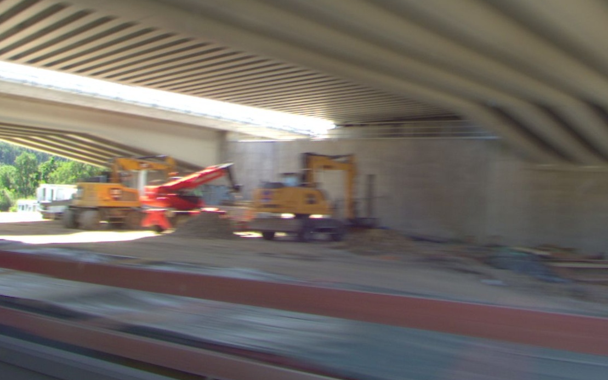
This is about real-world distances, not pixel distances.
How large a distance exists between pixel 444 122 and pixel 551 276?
475 inches

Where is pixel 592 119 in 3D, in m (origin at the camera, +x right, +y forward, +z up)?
(10.59, 20.05, 2.49)

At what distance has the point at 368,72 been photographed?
1666 centimetres

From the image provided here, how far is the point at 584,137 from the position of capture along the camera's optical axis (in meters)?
25.3

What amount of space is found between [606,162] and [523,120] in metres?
7.94

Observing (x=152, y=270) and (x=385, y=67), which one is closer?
(x=152, y=270)

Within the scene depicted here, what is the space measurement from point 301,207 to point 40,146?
24.8m

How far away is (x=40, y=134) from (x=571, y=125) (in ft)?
103

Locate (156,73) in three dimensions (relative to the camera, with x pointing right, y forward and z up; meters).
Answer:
(-6.55, 23.67, 4.97)

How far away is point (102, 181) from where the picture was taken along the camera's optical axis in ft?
94.4

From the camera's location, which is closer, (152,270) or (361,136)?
(152,270)

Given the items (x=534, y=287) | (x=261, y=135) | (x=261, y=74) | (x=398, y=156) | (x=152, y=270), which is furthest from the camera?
(x=261, y=135)

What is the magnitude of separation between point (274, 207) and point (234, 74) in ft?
19.2

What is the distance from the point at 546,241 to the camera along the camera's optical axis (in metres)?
27.3

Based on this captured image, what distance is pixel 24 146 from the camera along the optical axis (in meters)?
38.2

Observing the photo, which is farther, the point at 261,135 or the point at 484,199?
the point at 261,135

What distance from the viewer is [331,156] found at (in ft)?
110

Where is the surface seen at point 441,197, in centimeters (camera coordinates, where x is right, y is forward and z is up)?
(758, 3008, -38)

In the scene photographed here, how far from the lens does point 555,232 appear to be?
27.2 metres

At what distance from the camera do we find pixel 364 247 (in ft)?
65.4

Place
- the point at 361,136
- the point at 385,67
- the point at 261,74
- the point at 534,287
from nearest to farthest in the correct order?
the point at 385,67 < the point at 534,287 < the point at 261,74 < the point at 361,136

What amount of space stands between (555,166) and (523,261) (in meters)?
9.01

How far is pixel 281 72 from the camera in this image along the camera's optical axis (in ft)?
72.4
